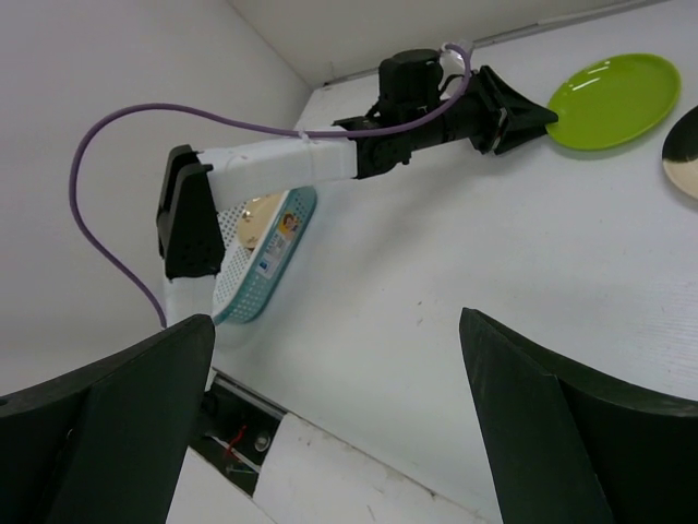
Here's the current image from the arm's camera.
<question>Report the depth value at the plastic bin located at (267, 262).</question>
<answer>29.8 inches.</answer>
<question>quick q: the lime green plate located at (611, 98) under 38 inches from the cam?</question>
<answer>Yes.</answer>
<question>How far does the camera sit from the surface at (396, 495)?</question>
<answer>19.0 inches.</answer>
